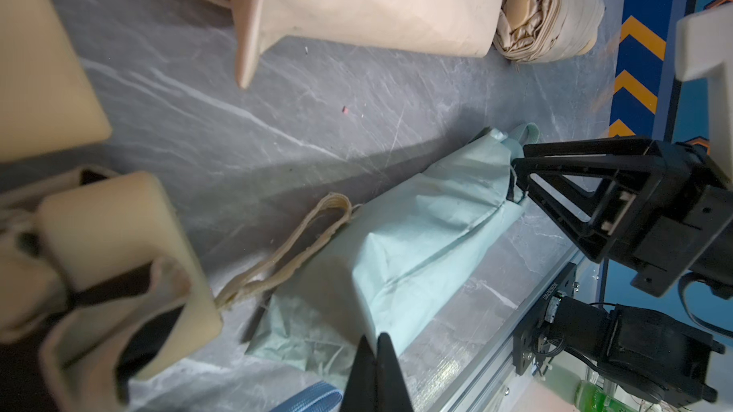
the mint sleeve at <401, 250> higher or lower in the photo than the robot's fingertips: Higher.
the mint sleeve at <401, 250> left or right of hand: Right.
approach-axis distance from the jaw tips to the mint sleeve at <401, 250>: 3.9 cm.
